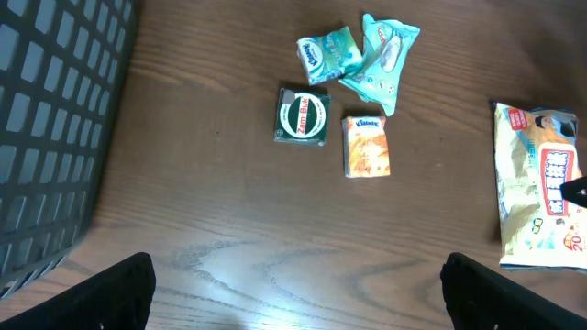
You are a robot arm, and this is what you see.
Input: In this wrist-cam shot, is the green box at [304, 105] on the left or the right side of the fingers?
Output: Right.
Input: In this wrist-cam shot, is the large snack bag at [543, 220] on the left or the right side of the fingers?
Output: Right.
Input: In this wrist-cam shot, is the orange pack at [365, 140] on the left or the right side of the fingers?
Output: Right.
Input: Suppose you drive the end effector forward by 50 centimetres. Would you still come up short of the green box?
Output: No.
Input: For this image, determine the depth of the orange pack at [365, 140]. A rough figure will do.
Output: 36 centimetres.
Input: Distance from the jaw tips to the large snack bag at [543, 220] along the approach axis? A rough figure will do.
Output: 23 centimetres.
